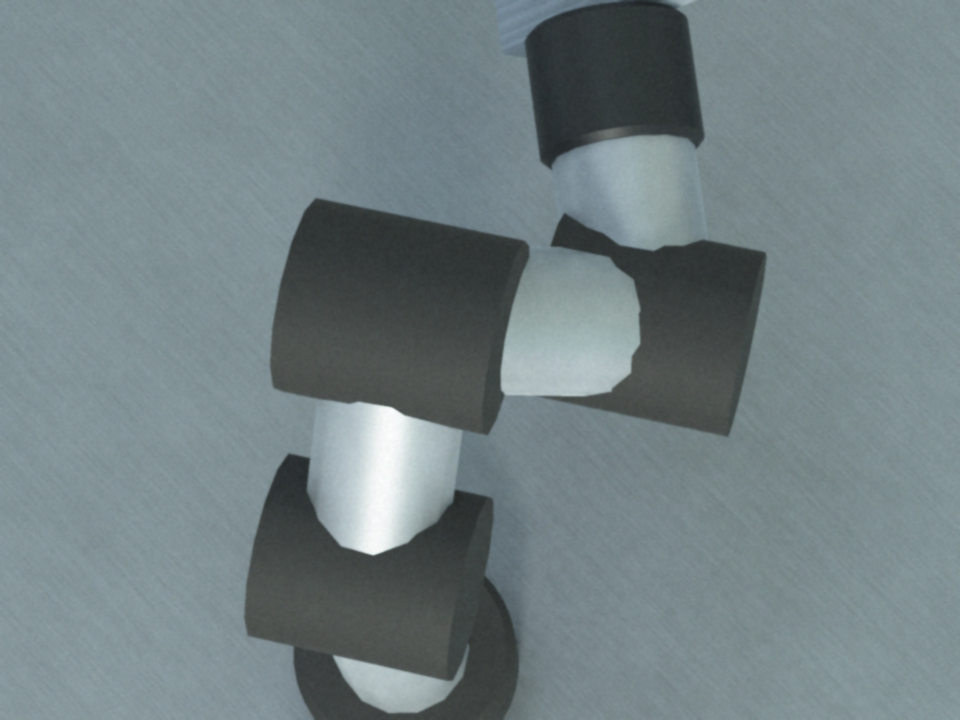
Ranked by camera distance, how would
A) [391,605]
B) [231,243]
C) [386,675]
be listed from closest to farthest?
[391,605], [386,675], [231,243]

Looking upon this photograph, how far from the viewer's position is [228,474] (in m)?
1.396

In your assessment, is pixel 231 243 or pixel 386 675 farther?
pixel 231 243

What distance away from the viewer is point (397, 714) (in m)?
1.319

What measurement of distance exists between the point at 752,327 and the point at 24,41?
44.7 centimetres

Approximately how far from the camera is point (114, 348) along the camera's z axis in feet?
4.657

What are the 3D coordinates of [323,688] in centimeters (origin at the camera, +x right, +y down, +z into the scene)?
(-6.9, 14.5, 132.5)

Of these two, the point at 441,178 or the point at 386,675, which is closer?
the point at 386,675

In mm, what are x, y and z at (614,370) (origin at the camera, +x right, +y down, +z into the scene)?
(52, 4, 1166)

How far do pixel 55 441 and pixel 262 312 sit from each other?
11.4 cm

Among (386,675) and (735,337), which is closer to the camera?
(735,337)

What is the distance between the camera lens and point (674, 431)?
54.67 inches

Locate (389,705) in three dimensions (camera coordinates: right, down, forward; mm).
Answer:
(-39, 150, 1305)

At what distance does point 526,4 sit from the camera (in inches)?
48.73

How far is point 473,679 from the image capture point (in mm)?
1322

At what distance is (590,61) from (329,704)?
320 mm

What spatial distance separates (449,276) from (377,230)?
0.115 ft

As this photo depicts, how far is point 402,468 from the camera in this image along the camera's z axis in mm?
1139

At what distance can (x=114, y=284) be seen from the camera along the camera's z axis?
143.0 cm

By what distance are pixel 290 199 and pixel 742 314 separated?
0.342m

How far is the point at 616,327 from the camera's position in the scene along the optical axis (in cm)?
115.9

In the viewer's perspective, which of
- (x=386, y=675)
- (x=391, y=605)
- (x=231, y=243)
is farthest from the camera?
(x=231, y=243)

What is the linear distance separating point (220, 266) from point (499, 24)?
24.2 cm
